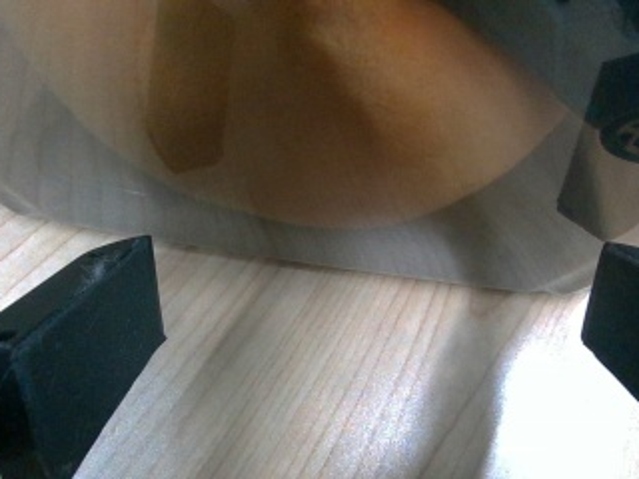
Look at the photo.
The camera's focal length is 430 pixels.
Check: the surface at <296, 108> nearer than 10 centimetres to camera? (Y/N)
Y
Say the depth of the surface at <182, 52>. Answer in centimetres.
6.5 centimetres
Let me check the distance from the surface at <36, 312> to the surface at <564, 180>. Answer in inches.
3.6 inches
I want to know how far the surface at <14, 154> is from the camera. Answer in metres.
0.100 metres
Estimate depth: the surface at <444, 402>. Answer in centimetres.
11.1 centimetres
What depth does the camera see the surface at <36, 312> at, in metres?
0.061 metres
